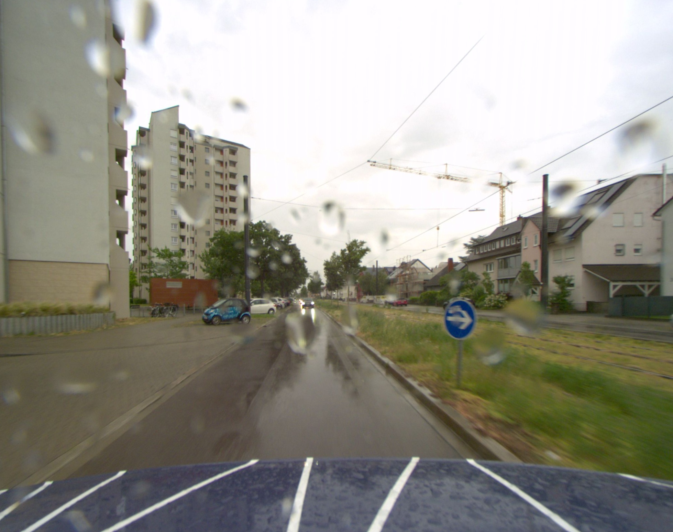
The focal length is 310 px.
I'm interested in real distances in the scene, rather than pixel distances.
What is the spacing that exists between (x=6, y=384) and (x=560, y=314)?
3186 cm

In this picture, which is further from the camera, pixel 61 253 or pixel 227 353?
pixel 61 253

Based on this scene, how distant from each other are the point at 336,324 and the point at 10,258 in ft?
52.6

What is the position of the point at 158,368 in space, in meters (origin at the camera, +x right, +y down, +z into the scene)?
(-4.25, 2.43, 6.84)

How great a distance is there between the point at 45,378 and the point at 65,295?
11.2m

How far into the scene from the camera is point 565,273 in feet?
106

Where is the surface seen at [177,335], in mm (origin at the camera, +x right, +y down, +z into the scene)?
(-7004, 3013, 12823)

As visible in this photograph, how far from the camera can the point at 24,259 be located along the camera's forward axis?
13.3m

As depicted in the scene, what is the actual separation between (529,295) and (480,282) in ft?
49.5

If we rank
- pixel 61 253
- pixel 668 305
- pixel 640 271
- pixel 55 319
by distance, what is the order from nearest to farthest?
pixel 55 319 → pixel 61 253 → pixel 668 305 → pixel 640 271

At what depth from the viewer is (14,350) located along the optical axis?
8.34m

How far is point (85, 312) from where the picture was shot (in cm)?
1285

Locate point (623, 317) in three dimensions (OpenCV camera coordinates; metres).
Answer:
(18.04, 3.40, 21.39)

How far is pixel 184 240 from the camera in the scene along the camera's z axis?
208 feet

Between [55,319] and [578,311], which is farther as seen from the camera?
[578,311]

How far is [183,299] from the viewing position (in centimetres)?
3562

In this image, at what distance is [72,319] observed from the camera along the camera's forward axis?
472 inches

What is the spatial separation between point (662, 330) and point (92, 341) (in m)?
24.6

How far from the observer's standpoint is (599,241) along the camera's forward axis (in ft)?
101

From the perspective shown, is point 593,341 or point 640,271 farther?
point 640,271

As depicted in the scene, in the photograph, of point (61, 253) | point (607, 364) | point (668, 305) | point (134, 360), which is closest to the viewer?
point (134, 360)

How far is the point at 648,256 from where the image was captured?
3098cm

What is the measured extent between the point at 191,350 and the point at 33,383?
4.13 meters
